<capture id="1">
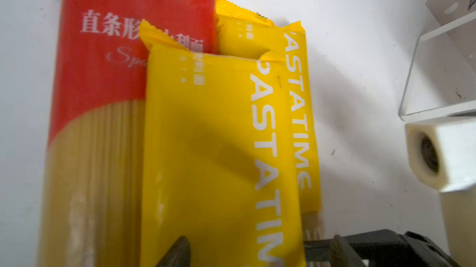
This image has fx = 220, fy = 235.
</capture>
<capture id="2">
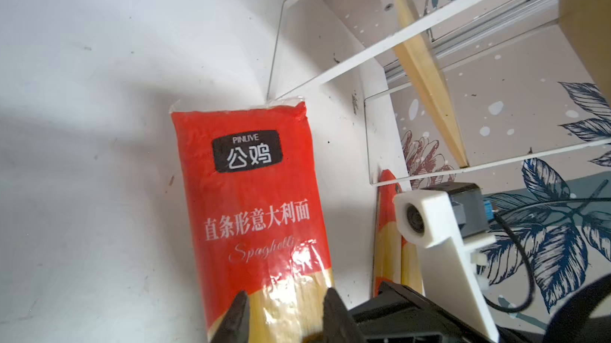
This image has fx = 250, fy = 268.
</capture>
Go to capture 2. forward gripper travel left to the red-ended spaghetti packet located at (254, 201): 58 mm
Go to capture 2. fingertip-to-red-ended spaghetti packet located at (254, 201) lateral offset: Left by 16 mm
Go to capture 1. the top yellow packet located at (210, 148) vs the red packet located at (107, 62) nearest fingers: The top yellow packet
